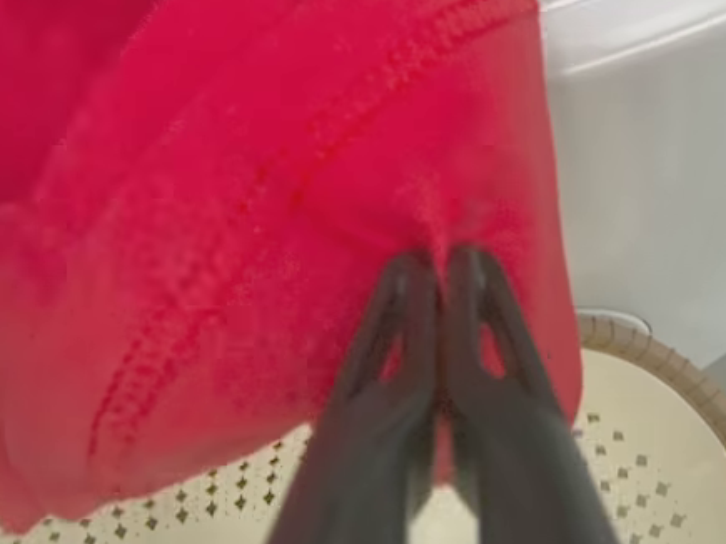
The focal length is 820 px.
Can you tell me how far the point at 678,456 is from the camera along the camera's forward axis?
0.951 feet

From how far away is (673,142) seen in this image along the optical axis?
0.695 feet

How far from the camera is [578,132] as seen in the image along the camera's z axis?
0.20m

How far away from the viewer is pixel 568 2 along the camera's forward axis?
6.92 inches
